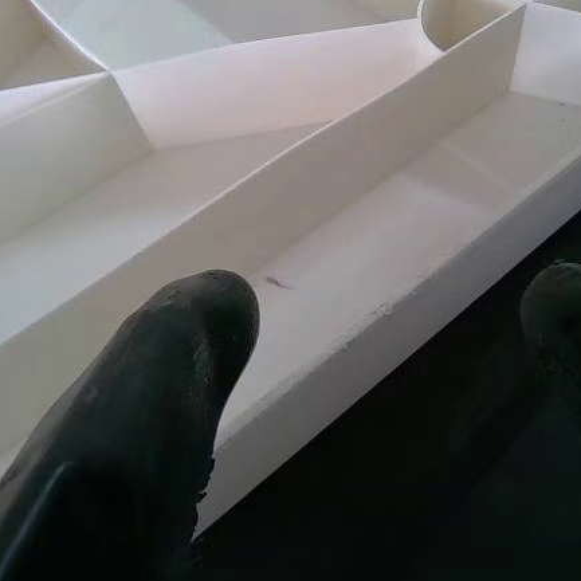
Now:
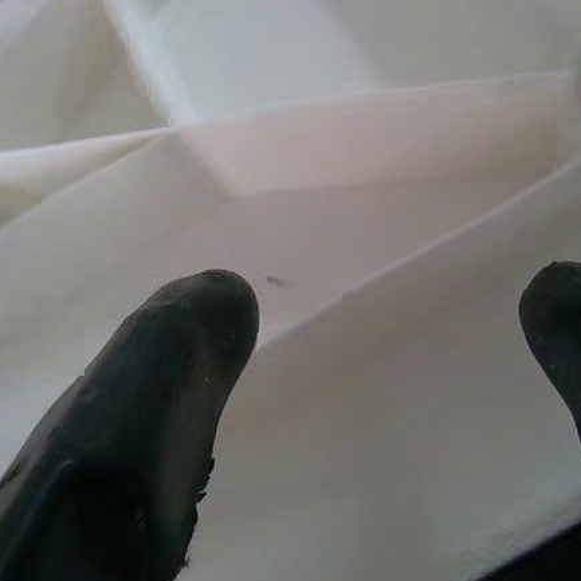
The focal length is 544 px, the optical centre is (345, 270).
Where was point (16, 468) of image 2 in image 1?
on the gripper
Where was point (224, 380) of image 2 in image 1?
on the gripper
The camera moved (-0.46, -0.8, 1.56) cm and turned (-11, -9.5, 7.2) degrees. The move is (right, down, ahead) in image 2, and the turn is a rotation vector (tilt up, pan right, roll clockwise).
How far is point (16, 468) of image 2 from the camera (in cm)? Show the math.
Match in image 1: it moves with the camera, so can't triangulate
Depth by eye ≈ 5.9 cm
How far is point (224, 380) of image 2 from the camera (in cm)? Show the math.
Match in image 1: it moves with the camera, so can't triangulate
Depth by eye ≈ 8.8 cm
